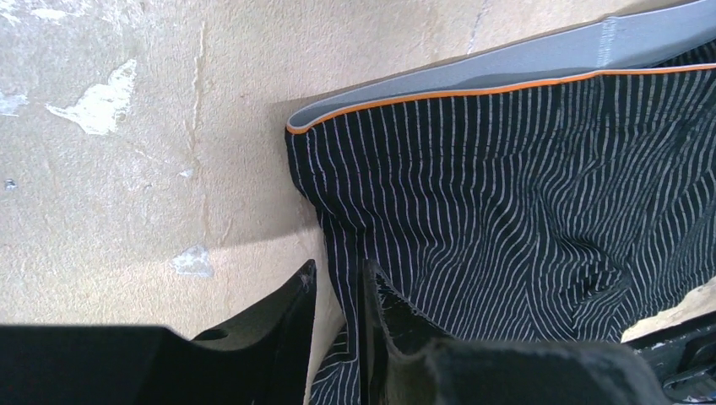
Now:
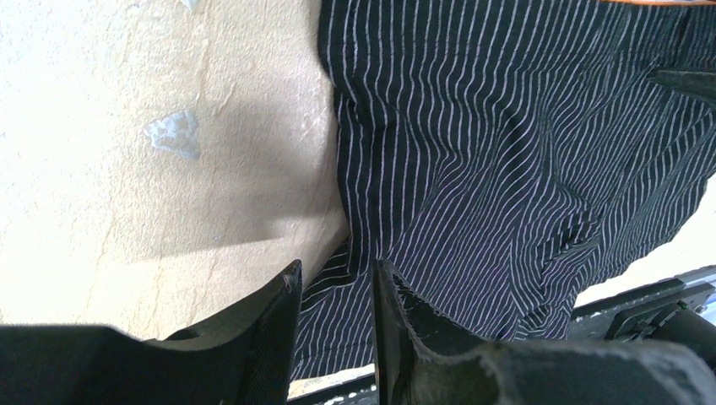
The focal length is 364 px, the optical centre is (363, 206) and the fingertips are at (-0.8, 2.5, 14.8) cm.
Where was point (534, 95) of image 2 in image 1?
[508, 177]
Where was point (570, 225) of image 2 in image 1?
[588, 274]
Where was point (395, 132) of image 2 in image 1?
[373, 233]
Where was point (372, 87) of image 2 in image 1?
[347, 200]
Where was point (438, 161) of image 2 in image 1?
[419, 248]
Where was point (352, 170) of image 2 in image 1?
[341, 267]
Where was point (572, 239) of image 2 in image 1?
[593, 286]
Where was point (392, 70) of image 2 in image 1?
[361, 185]
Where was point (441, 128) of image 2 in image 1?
[420, 219]
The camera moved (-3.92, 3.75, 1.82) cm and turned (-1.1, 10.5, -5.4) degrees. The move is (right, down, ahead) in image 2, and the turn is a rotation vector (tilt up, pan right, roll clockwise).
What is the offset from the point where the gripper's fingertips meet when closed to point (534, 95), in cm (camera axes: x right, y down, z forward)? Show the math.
Match in image 1: (508, 177)
Lens distortion: small
With the camera's turn undone = (508, 177) rotated by (1.1, -10.5, 5.4) degrees = (438, 182)
Shift in x = 438 - 534 = -96 px
Pixels from centre = 438 - 363 = 75 px
Depth = (focal length * move right - pixels from centre * move ahead) / shift = (364 * (-3.92) - 75 * 1.82) / (-96) = (-1426.88 - 136.5) / (-96) = -1563.38 / (-96) = 16.3 cm
Right of the camera = (x - centre x) * depth / focal length = (534 - 363) * 16.3 / 364 = 7.7 cm
Down from the camera = (y - centre y) * depth / focal length = (95 - 206) * 16.3 / 364 = -5.0 cm
From the fingertips = (right, down, depth) - fingertips = (7.7, -5.0, 16.3) - (-0.8, 2.5, 14.8) = (8.5, -7.5, 1.5) cm
Is that point where the fingertips would close? no
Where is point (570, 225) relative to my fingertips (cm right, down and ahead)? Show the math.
Match in image 1: (588, 274)
Lens distortion: small
With the camera's turn undone = (588, 274) rotated by (1.1, -10.5, 5.4) degrees = (498, 277)
Shift in x = 498 - 570 = -72 px
Pixels from centre = 498 - 363 = 135 px
Depth = (focal length * move right - pixels from centre * move ahead) / shift = (364 * (-3.92) - 135 * 1.82) / (-72) = (-1426.88 - 245.7) / (-72) = -1672.58 / (-72) = 23.2 cm
Right of the camera: about 13.3 cm
Down from the camera: about 1.3 cm
From the fingertips = (right, down, depth) - fingertips = (13.3, 1.3, 23.2) - (-0.8, 2.5, 14.8) = (14.1, -1.2, 8.4) cm
Is that point where the fingertips would close? no
